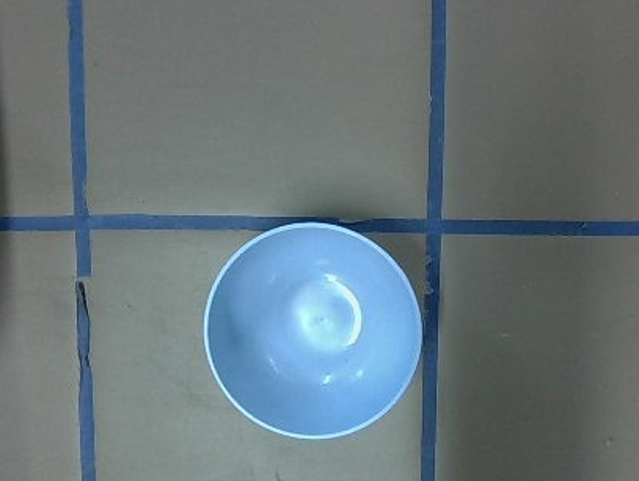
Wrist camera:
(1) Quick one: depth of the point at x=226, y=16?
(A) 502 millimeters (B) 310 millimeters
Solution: A
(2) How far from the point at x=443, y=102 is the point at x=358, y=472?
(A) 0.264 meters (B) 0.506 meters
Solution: A
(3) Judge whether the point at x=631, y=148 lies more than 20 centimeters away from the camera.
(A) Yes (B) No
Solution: A
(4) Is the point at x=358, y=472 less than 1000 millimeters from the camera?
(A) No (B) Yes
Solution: B
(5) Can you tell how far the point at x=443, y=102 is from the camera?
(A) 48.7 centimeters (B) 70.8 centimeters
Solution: A
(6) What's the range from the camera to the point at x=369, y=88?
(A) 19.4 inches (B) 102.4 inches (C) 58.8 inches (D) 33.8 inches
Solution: A
